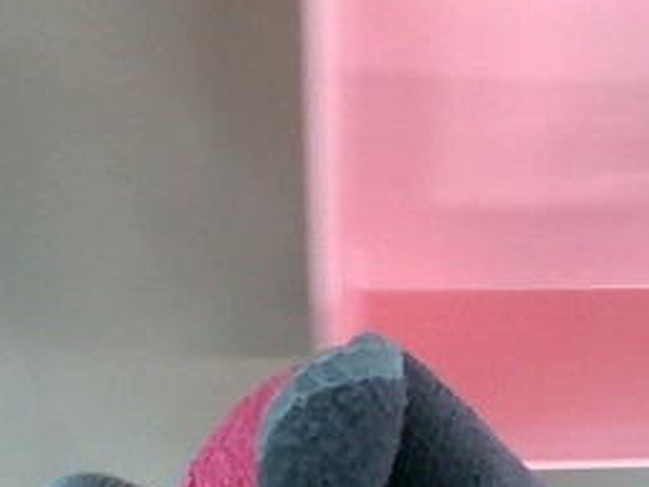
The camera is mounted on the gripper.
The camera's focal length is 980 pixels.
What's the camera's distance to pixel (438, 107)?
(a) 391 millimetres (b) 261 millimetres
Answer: a
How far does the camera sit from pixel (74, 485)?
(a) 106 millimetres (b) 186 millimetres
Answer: b
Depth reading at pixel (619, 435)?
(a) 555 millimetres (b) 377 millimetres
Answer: b
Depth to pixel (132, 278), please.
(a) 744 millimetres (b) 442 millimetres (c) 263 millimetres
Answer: b
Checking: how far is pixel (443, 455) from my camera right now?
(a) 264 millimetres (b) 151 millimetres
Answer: b
